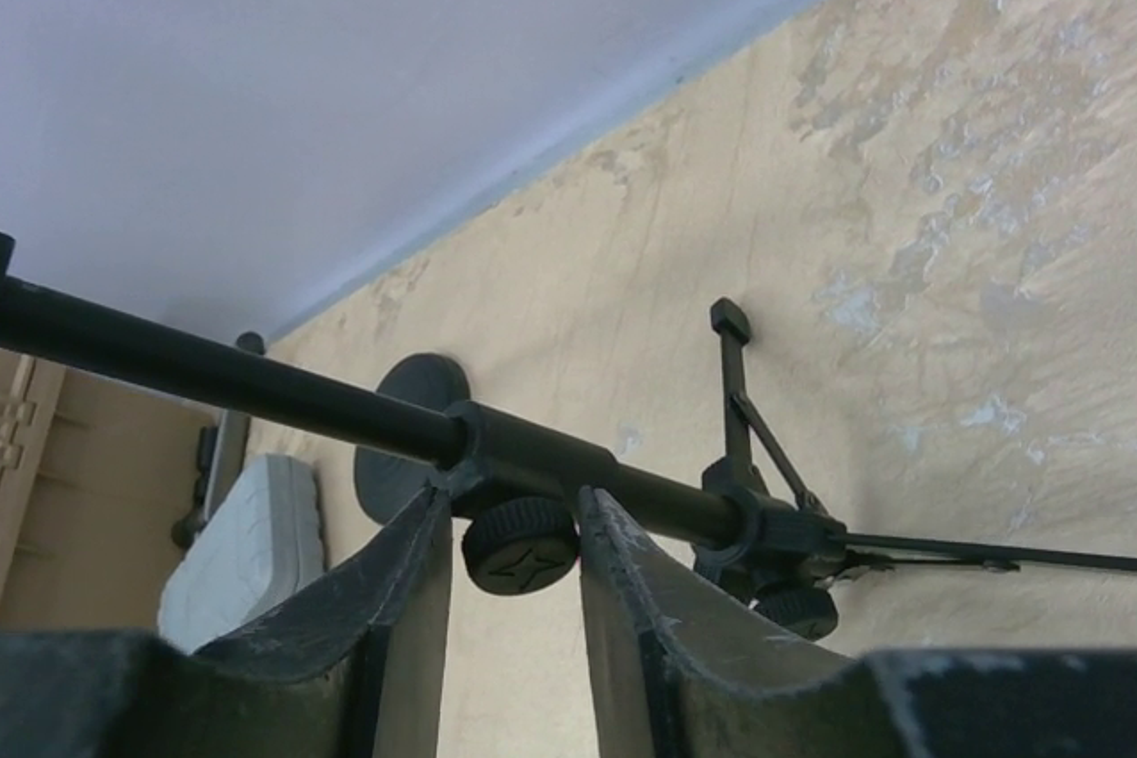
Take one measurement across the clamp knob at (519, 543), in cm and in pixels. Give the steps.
Actual size ≈ 1.8 cm
Edge pixels: (509, 500), (531, 590)
Size in pixels = √((531 − 509)² + (590 − 500)²) = 93 px
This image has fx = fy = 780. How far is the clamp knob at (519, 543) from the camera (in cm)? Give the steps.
Depth = focal length × actual size ÷ size in pixels = 780 × 1.8 ÷ 93 = 15.1 cm
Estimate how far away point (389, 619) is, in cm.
8.2
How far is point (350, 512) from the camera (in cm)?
52.1
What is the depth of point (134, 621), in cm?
69.3
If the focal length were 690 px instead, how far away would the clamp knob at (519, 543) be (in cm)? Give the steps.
Depth = focal length × actual size ÷ size in pixels = 690 × 1.8 ÷ 93 = 13.4 cm
